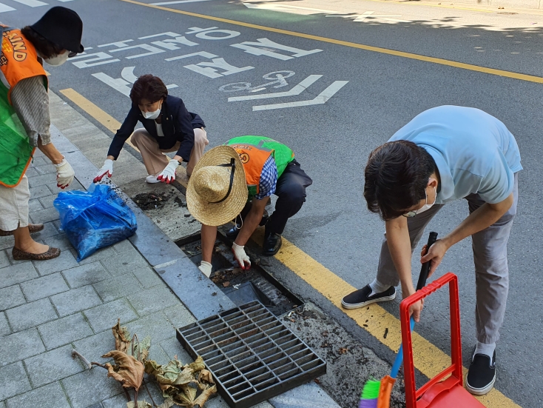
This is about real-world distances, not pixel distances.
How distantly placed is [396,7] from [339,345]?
1070cm

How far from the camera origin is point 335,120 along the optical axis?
5953 millimetres

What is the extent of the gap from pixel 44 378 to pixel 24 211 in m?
1.25

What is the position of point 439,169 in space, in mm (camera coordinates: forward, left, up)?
(2098, -611, 127)

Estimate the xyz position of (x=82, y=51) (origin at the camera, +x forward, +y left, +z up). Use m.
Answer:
(3.27, 1.12, 0.90)

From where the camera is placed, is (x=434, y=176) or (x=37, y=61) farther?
(x=37, y=61)

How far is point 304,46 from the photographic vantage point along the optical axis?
908 cm

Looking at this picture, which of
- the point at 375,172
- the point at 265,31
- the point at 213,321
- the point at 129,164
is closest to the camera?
the point at 375,172

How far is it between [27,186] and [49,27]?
1.01 metres

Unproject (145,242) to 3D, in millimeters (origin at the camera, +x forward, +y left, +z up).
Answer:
(3778, 856, -261)

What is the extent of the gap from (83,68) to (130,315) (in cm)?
685

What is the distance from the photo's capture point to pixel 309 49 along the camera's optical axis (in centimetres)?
881

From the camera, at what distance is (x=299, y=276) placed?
3.57m

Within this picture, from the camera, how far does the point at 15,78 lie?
9.86 feet

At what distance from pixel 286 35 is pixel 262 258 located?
22.8 ft

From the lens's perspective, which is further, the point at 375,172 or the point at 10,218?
the point at 10,218

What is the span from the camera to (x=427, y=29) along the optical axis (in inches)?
379

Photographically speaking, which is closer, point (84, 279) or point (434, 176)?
point (434, 176)

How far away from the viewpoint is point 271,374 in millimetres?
2629

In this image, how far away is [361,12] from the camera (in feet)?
38.4

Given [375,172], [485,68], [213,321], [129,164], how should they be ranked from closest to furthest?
[375,172], [213,321], [129,164], [485,68]

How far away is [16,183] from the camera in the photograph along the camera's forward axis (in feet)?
10.7

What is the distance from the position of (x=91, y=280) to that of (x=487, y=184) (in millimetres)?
2311
